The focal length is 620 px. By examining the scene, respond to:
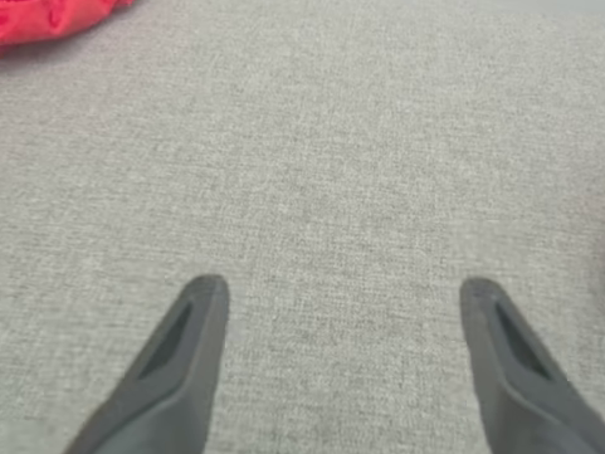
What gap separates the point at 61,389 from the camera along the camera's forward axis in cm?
16.5

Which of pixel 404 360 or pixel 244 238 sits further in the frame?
pixel 244 238

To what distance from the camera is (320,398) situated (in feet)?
0.531

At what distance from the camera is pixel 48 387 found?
0.544 feet

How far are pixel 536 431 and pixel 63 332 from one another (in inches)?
5.59

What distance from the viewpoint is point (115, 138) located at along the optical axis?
0.243 m

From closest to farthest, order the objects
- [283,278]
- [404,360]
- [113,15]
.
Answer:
[404,360] < [283,278] < [113,15]

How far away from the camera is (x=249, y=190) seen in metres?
0.221

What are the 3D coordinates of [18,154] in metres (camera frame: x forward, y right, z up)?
(0.237, -0.104, 0.027)

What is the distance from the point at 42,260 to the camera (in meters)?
0.197

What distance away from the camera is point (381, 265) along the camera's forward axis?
0.637ft

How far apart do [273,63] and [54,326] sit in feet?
0.535

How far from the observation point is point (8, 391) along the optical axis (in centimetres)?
16.5

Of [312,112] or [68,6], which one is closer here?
[312,112]

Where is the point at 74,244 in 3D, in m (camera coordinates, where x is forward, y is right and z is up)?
(0.202, -0.071, -0.006)

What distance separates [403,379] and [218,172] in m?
0.104

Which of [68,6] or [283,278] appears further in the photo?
[68,6]

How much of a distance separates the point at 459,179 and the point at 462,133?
3.1cm

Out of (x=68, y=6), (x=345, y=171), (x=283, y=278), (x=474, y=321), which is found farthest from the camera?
(x=68, y=6)

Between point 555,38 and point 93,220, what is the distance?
0.869 feet

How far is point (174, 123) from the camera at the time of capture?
9.87 inches

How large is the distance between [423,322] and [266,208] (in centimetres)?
6.9

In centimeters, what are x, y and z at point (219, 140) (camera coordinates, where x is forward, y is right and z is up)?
(24.3, -3.1, 3.3)
